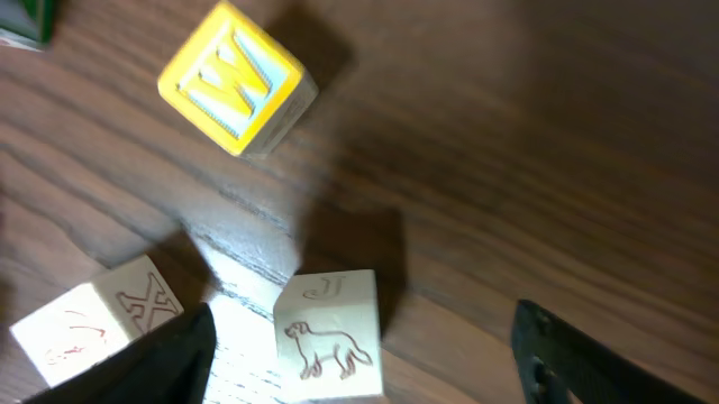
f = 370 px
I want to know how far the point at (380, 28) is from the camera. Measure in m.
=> approx. 0.123 m
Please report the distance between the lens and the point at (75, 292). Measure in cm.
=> approx. 10.5 cm
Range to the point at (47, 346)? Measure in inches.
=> approx. 4.2 in
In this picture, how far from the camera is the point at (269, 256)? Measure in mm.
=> approx. 133 mm
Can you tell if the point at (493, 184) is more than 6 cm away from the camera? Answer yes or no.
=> yes
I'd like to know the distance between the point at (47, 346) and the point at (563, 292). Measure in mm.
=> approx. 169 mm
